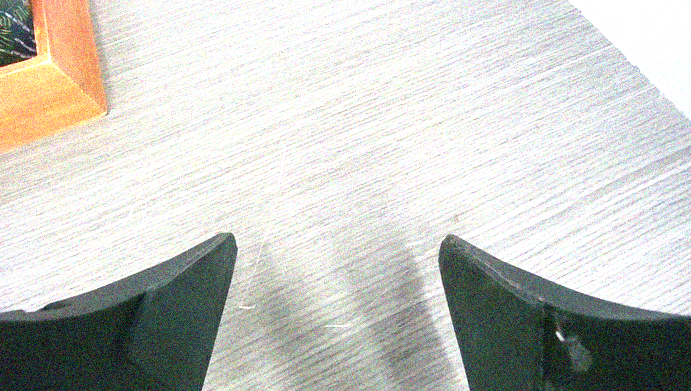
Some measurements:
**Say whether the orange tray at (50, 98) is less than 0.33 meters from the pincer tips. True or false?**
true

